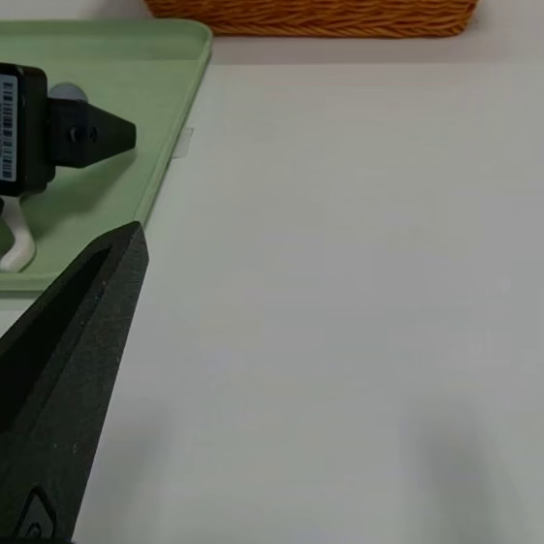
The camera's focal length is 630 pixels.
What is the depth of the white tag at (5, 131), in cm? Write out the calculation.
True size ≈ 4.1 cm
Endpoints: (5, 75), (5, 180)
Apparent size = 180 - 75 = 105 px
Depth = focal length · true size / apparent size = 630 · 4.1 / 105 = 24.6 cm
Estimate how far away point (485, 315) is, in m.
0.251
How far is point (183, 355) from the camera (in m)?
0.238
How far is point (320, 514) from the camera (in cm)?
19.1
